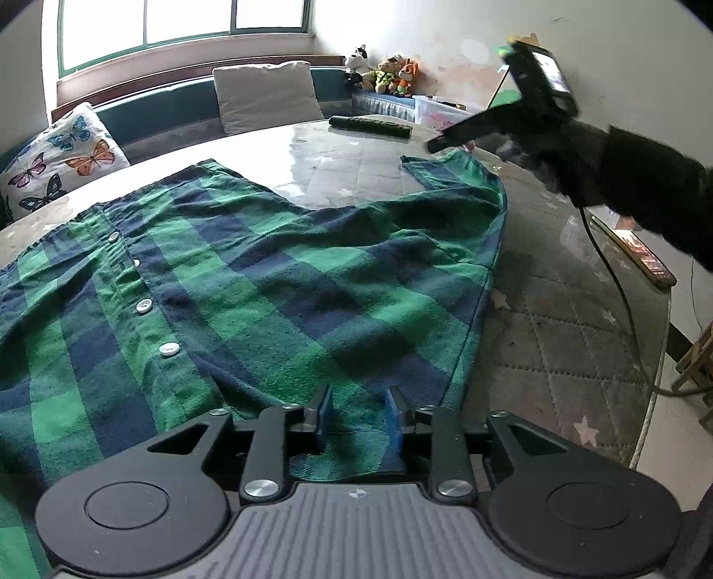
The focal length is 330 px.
<question>How far into the scene is the plaid shirt near (276, 276), counting from the camera?
A) 13.3 cm B) 7.8 cm C) 4.5 cm D) 22.7 cm</question>
<answer>D</answer>
<question>How far does the surface at (447, 51) lie from the point of view of this shot?
A) 141.4 cm B) 68.2 cm C) 98.2 cm</question>
<answer>A</answer>
<question>How far away does the table near (557, 339) sit from the point where this was shot?
A) 12.7 cm B) 22.3 cm C) 7.3 cm</question>
<answer>B</answer>
<question>Depth to the surface at (612, 323), please.
A) 5.1 cm B) 24.5 cm C) 11.2 cm</question>
<answer>B</answer>
<question>what is distance between the surface at (206, 181) and the table near (557, 339)
A) 40.3 cm B) 9.5 cm C) 19.6 cm D) 83.2 cm</question>
<answer>A</answer>
<question>Please tell me the depth of the surface at (306, 235) as seen from the camera.
A) 53.1 cm B) 74.8 cm C) 37.7 cm D) 26.8 cm</question>
<answer>D</answer>
<question>What's the depth of the surface at (124, 200) in this frame?
A) 31.5 cm B) 10.7 cm C) 18.3 cm</question>
<answer>A</answer>
